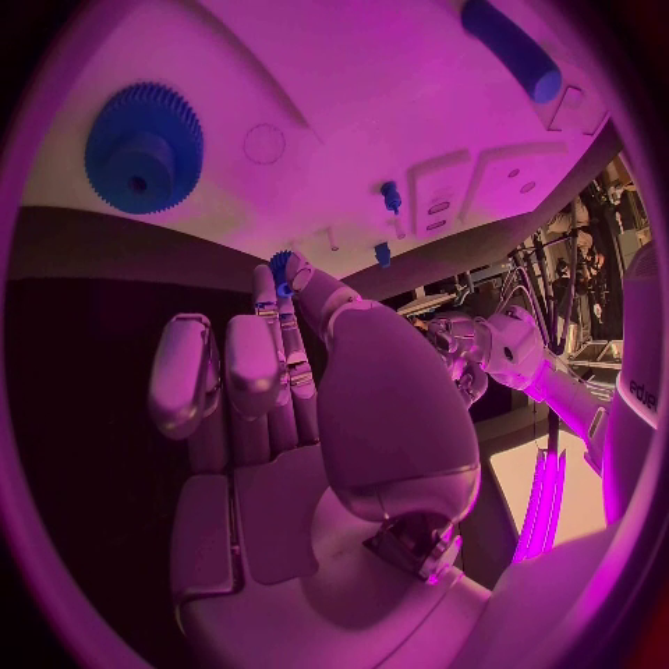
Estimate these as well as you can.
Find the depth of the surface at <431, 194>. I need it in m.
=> About 0.133 metres.
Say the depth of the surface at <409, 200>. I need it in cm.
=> Somewhere near 15.1 centimetres.
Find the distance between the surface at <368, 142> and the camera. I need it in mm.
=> The depth is 90 millimetres.
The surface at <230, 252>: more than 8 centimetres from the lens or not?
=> Yes
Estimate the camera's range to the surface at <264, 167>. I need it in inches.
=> Somewhere near 3.6 inches.
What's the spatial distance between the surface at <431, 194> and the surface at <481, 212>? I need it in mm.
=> Looks like 110 millimetres.
